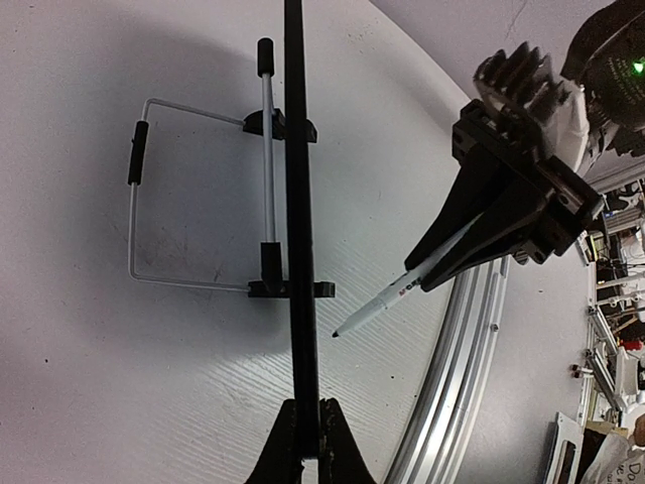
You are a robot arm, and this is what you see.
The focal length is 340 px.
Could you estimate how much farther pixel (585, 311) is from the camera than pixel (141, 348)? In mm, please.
418 mm.
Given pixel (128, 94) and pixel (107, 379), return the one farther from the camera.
Pixel (128, 94).
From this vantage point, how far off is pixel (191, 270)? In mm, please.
259 mm.
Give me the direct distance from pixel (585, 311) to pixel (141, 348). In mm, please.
895 mm.
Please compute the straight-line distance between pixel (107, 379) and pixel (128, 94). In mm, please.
244 mm.
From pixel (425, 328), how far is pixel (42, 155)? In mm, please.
416 mm.
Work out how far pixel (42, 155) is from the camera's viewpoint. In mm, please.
216 mm.
